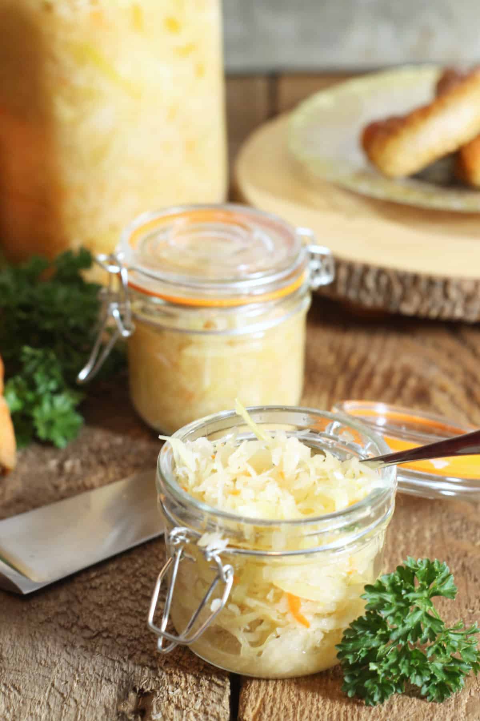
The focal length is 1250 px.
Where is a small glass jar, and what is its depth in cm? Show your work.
Location: (269, 559)
Edges: (209, 661), (351, 421)
Apparent size = sqrt((351 - 209)^2 + (661 - 421)^2) = 279 px
Real size: about 10.1 cm
Depth = focal length * real size / apparent size = 1250 * 10.1 / 279 = 45.3 cm
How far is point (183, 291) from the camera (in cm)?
55.9
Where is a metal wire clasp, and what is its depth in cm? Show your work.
Location: (107, 313)
Edges: (85, 382), (120, 262)
Apparent size = sqrt((120 - 85)^2 + (382 - 262)^2) = 125 px
Real size: about 5.9 cm
Depth = focal length * real size / apparent size = 1250 * 5.9 / 125 = 59.0 cm
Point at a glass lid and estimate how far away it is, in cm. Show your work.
Location: (213, 254)
Edges: (117, 252), (307, 259)
Apparent size = sqrt((307 - 117)^2 + (259 - 252)^2) = 190 px
Real size: about 8.8 cm
Depth = focal length * real size / apparent size = 1250 * 8.8 / 190 = 57.9 cm
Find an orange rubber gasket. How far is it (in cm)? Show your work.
Location: (207, 301)
Edges: (134, 230), (286, 295)
Apparent size = sqrt((286 - 134)^2 + (295 - 230)^2) = 165 px
Real size: about 7.6 cm
Depth = focal length * real size / apparent size = 1250 * 7.6 / 165 = 57.6 cm
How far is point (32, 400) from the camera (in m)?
0.60
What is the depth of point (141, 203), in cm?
69.1
